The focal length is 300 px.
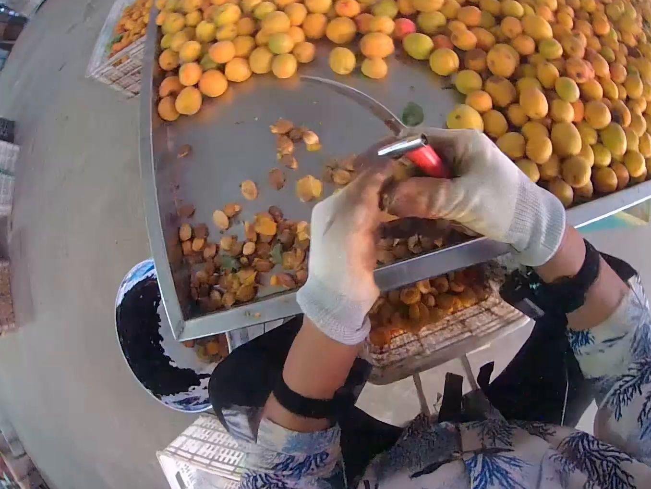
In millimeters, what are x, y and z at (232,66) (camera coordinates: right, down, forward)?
(-149, -271, 378)

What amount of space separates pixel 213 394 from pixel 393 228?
29.5 cm

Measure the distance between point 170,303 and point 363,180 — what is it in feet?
1.05

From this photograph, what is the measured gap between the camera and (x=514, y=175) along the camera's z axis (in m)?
0.17

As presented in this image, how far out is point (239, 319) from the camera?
0.34 meters

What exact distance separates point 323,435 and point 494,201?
0.24 metres

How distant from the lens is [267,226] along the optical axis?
1.253 ft

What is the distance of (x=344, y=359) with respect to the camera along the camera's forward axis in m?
0.24

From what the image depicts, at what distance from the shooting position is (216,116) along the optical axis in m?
0.40

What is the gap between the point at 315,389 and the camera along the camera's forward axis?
22.3 cm

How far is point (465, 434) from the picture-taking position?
255 mm

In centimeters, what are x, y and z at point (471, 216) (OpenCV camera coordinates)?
(9.4, -1.8, 17.3)

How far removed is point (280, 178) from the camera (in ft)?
1.25

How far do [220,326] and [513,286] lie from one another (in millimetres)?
335

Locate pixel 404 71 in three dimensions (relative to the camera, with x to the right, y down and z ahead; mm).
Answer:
(113, -264, 379)

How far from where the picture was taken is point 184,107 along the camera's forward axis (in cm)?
38.9

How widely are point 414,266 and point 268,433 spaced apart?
22.9 centimetres
